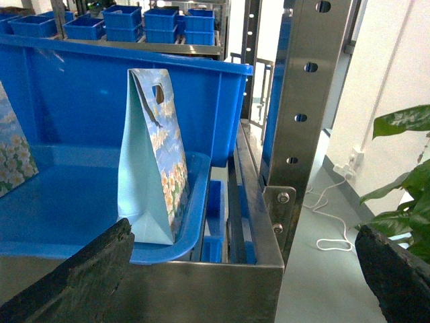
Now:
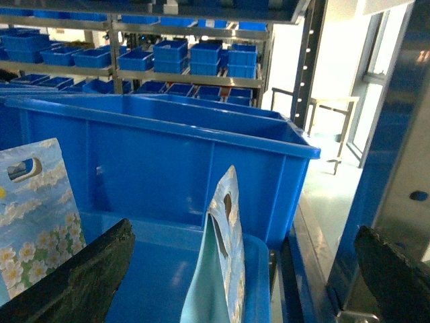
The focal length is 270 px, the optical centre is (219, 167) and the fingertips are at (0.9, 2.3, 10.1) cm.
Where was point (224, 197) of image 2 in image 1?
[154, 85]
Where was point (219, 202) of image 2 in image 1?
[143, 74]
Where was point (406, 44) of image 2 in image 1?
out of view
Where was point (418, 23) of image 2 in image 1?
out of view
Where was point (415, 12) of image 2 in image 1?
out of view
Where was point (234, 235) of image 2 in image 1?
[169, 125]
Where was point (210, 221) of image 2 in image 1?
[132, 79]
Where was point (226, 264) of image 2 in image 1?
[155, 130]
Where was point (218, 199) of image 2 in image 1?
[142, 72]
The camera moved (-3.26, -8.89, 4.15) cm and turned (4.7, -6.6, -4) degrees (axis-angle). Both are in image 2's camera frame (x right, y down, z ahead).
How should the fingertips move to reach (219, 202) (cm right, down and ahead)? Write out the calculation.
In image 1: (143, 74)
Lens distortion: small
Without the rotation = (143, 74) rotated by (-4.7, 6.6, 4) degrees = (183, 96)
Disparity in y = 96 − 202 = -106 px
Pixels from centre = 96 − 167 = -71 px
Depth = (focal length × move down − pixels from centre × move ahead) / disparity = (270 × (-8.89) − (-71) × 4.15) / (-106) = (-2400.3 − (-294.65)) / (-106) = -2105.65 / (-106) = 19.9 cm
Right of the camera = (x − centre x) × depth / focal length = (219 − 219) × 19.9 / 270 = 0.0 cm
Down from the camera = (y − centre y) × depth / focal length = (202 − 167) × 19.9 / 270 = 2.6 cm
Offset = (right, down, depth) − fingertips = (0.0, 2.6, 19.9) − (0.9, 2.3, 10.1) = (-0.9, 0.3, 9.8) cm
Between the fingers? no
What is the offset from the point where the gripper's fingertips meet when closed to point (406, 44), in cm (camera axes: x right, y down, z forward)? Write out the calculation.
In image 1: out of view, so can't triangulate
Estimated depth ≈ 18.9 cm
Right of the camera = (x − centre x) × depth / focal length = (406 − 219) × 18.9 / 270 = 13.1 cm
Down from the camera = (y − centre y) × depth / focal length = (44 − 167) × 18.9 / 270 = -8.6 cm
Offset = (right, down, depth) − fingertips = (13.1, -8.6, 18.9) − (0.9, 2.3, 10.1) = (12.2, -10.9, 8.8) cm
Between the fingers? no
